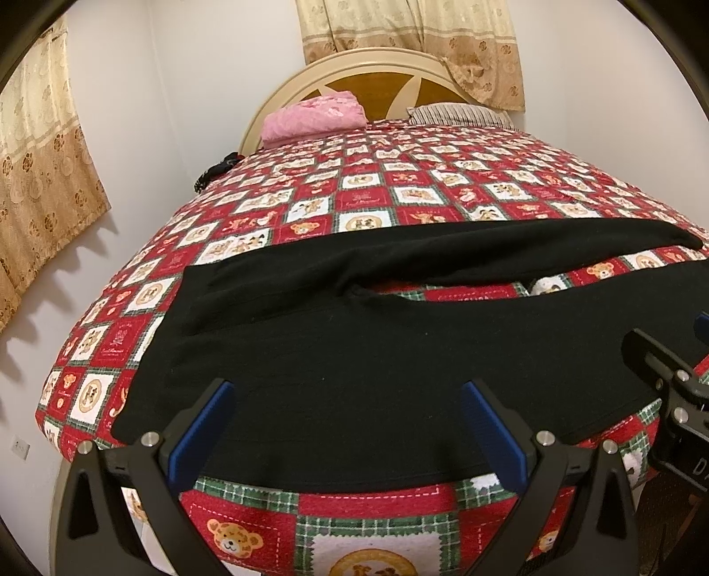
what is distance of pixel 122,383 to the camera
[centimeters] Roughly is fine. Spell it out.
Twenty-one centimetres

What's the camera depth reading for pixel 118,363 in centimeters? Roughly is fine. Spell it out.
Twenty-three centimetres

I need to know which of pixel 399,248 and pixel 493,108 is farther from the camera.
Pixel 493,108

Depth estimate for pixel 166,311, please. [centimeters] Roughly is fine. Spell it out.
Twenty-eight centimetres

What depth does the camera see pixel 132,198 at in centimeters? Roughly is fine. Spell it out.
One hundred twelve centimetres

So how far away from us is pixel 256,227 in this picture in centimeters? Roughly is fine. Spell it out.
Forty-two centimetres

